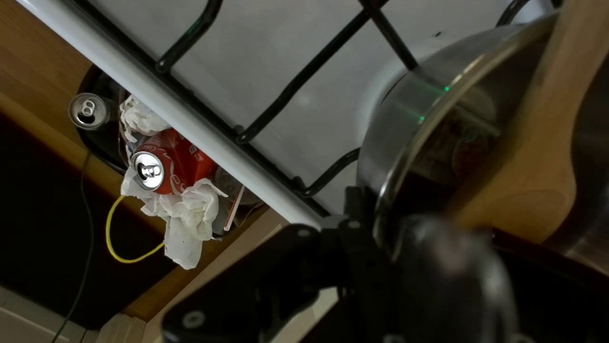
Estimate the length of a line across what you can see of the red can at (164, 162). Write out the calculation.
Physical size ≈ 8.2 cm
Opposite edges: (142, 143), (191, 185)
Size in pixels = √((191 - 142)² + (185 - 143)²) = 65 px
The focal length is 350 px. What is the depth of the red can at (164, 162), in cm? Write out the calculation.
Depth = focal length · physical size / size in pixels = 350 · 8.2 / 65 = 44.2 cm
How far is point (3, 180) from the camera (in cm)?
106.5
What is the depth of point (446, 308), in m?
0.088
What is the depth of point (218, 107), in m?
0.233
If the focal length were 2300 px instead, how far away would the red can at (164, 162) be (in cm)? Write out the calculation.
Depth = focal length · physical size / size in pixels = 2300 · 8.2 / 65 = 290.2 cm
